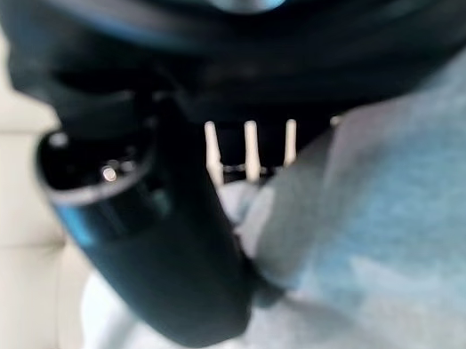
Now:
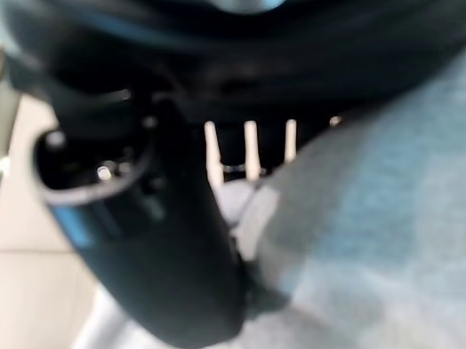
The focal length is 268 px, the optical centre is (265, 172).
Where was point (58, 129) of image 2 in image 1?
on the gripper
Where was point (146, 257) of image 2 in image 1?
on the gripper
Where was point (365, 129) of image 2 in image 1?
moved
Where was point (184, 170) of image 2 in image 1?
on the gripper
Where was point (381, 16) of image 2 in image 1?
on the gripper
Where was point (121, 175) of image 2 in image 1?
on the gripper
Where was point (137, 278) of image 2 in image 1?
on the gripper
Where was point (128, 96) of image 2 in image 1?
on the gripper
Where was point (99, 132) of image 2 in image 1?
on the gripper
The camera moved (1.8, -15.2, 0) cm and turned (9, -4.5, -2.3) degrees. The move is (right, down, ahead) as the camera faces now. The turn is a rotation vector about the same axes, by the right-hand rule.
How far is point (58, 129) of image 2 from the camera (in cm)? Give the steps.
Same point in image 1: it moves with the camera, so can't triangulate
Depth by eye ≈ 5.7 cm
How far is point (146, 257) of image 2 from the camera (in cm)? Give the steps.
Same point in image 1: it moves with the camera, so can't triangulate
Depth by eye ≈ 6.1 cm
